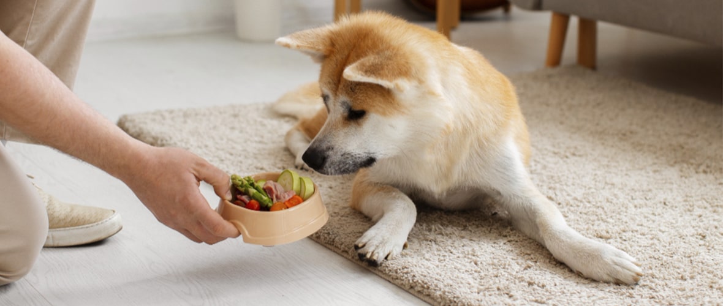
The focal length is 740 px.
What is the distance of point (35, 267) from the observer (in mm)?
1447

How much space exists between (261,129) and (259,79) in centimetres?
74

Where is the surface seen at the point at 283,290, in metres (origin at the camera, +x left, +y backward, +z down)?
(0.15, -1.38, 0.26)

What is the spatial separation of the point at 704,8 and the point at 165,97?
188 centimetres

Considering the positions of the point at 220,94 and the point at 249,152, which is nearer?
the point at 249,152

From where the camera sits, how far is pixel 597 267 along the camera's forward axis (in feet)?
4.45

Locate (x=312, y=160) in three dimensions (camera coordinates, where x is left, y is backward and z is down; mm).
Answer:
(98, -1459, 15)

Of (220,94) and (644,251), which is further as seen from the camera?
(220,94)

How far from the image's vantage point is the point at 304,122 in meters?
2.15

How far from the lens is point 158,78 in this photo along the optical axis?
300cm

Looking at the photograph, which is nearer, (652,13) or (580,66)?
(652,13)

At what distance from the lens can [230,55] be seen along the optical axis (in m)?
3.39

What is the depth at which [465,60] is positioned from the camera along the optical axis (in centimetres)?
153

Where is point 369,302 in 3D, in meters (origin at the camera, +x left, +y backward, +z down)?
(-0.01, -1.33, 0.27)

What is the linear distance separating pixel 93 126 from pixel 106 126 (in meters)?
0.02

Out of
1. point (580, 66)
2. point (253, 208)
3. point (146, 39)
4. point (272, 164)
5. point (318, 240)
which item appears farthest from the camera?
point (146, 39)

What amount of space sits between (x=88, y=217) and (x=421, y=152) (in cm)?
70

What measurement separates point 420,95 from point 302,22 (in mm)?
2811

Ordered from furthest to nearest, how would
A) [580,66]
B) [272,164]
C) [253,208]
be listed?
1. [580,66]
2. [272,164]
3. [253,208]

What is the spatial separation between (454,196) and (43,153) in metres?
1.17

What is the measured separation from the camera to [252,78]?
301 centimetres

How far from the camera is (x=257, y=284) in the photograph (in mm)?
1401

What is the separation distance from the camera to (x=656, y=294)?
1.30 meters
